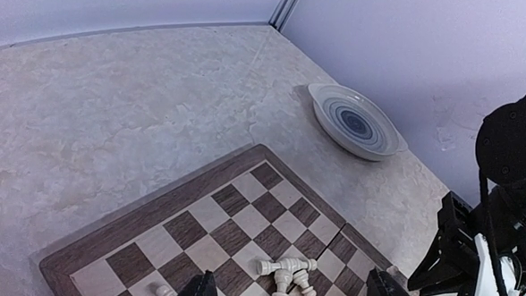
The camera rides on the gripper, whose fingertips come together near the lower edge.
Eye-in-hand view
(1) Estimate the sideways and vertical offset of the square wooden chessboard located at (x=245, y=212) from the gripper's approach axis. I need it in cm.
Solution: 4.2 to the left; 12.0 down
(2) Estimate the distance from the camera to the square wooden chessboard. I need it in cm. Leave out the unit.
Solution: 30.6
